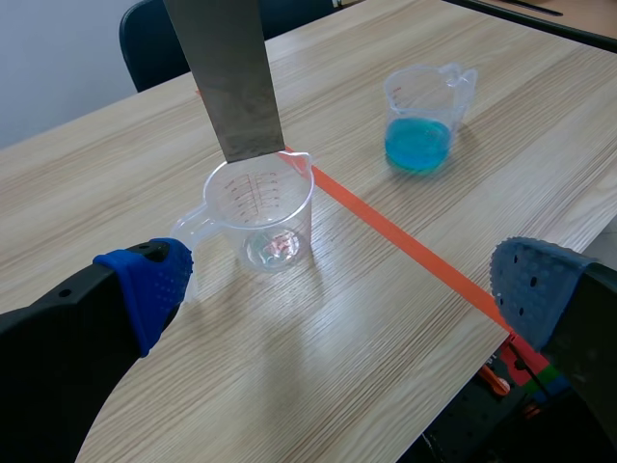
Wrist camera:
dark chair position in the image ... (155, 40)
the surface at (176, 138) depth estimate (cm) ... 51.1
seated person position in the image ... seated person not found
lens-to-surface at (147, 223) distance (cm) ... 41.7
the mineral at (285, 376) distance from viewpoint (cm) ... no mineral in view
